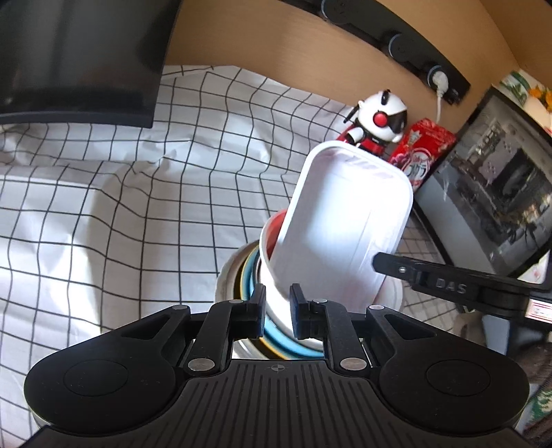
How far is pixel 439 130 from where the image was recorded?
42.9cm

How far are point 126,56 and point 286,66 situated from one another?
277mm

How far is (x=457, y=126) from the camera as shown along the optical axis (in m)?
0.56

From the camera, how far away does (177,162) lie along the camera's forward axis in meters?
0.39

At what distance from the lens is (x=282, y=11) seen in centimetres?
31.4

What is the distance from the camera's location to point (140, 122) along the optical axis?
11.52 inches

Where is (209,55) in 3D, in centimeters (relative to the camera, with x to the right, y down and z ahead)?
(-10.9, -28.0, 34.6)

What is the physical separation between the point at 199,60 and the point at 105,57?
172mm

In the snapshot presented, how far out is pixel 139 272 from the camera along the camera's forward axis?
0.879ft

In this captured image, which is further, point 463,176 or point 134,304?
point 463,176

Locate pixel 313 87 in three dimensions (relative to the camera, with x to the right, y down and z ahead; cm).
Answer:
(7.1, -26.5, 43.9)

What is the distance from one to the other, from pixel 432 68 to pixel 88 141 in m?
0.67

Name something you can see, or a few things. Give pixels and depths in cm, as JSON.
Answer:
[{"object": "stacked bowls", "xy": [273, 331], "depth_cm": 19.7}, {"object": "power strip", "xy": [397, 45], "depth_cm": 35.2}]

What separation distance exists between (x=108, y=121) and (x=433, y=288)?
39.7 centimetres

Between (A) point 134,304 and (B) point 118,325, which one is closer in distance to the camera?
(B) point 118,325

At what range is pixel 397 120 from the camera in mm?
387

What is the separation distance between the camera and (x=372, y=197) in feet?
0.77

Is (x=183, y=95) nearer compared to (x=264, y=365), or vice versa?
(x=264, y=365)
